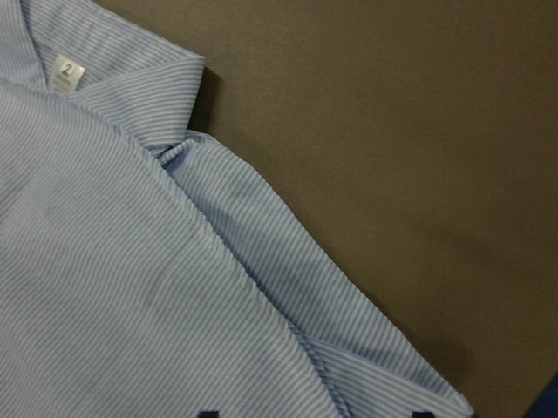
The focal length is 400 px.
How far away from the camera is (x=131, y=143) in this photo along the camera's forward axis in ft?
0.67

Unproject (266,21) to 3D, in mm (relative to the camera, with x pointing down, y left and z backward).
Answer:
(-98, 7, -211)

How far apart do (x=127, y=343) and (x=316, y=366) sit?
0.304 ft

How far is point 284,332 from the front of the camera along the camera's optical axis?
0.17 metres

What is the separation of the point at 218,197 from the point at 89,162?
79mm

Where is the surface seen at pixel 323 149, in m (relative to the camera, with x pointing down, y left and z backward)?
(-0.028, -0.021, -0.194)

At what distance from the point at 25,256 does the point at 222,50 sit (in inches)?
6.03

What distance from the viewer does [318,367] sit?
0.574ft

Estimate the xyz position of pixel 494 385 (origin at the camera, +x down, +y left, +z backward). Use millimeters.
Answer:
(72, -87, -163)

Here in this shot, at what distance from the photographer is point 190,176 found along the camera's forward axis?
200mm

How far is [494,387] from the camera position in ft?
0.54

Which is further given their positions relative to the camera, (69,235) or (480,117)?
(69,235)

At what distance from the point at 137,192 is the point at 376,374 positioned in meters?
0.14

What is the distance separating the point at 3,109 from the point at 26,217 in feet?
0.26

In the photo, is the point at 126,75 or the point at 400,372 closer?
the point at 400,372

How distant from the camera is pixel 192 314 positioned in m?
0.18

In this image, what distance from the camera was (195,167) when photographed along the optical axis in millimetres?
199

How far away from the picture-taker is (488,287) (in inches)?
6.60

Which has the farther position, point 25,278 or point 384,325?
point 25,278

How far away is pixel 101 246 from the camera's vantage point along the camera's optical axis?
20.0cm

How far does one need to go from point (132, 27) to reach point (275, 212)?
138 mm
